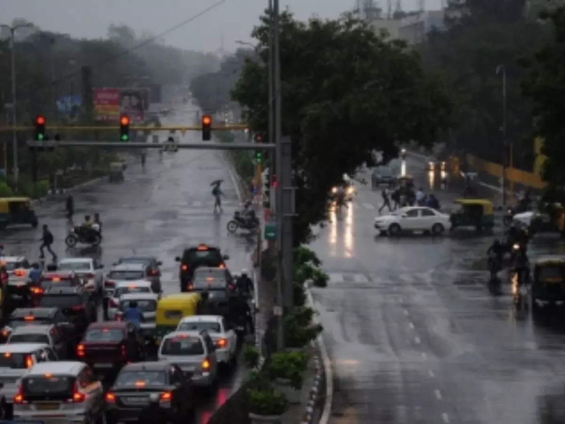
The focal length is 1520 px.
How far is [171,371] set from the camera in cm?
2847

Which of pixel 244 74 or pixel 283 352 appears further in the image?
pixel 244 74

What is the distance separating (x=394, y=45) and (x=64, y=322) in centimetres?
1784

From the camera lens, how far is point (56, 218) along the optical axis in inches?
3147

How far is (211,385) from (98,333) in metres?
3.15

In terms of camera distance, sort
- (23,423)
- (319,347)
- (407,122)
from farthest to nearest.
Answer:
(407,122)
(319,347)
(23,423)

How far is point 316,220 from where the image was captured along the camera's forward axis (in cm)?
5025

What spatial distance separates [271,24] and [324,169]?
9.61 metres

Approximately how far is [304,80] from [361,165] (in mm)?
3884

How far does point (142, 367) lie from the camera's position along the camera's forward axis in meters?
28.3

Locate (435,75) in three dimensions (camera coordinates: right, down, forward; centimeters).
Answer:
(505, -451, 5009)

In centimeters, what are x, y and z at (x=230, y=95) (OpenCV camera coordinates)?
(-180, -403, 5247)

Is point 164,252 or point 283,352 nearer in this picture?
point 283,352

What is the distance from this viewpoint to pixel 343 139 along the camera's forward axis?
49406mm

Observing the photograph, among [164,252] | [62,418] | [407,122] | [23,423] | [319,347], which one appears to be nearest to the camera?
[23,423]

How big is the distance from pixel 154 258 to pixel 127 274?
4.91m

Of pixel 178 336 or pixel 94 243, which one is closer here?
pixel 178 336

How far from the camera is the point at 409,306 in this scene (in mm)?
49250

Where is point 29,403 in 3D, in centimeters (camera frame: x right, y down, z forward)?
(-452, 343, 2706)

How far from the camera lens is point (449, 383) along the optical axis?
3506cm

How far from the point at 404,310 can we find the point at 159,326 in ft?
37.0

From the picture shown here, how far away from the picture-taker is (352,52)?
1948 inches

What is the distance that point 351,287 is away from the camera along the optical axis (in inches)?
2146
